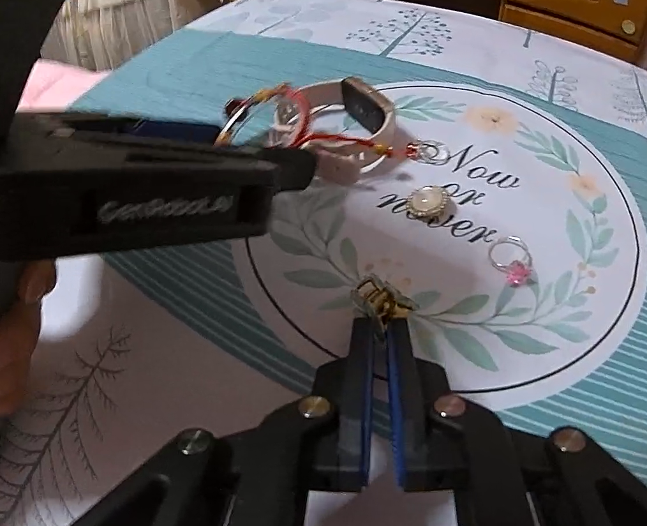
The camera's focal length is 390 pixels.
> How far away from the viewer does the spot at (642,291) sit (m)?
0.128
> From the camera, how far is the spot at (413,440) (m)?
0.075
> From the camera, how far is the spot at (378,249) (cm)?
15.8
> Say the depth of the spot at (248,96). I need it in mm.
242
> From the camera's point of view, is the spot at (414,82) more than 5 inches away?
Yes.
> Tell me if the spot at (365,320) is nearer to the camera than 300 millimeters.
Yes.
